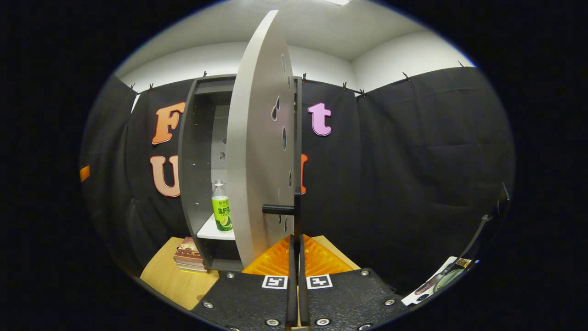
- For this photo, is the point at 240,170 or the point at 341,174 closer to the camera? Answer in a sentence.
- That's the point at 240,170.
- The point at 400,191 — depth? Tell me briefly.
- Around 72.7 cm.
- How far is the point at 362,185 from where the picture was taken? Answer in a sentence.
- The depth is 102.4 cm.
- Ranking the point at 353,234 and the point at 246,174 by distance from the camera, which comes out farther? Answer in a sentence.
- The point at 353,234 lies farther out.
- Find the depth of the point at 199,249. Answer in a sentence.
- It's 24.1 cm away.
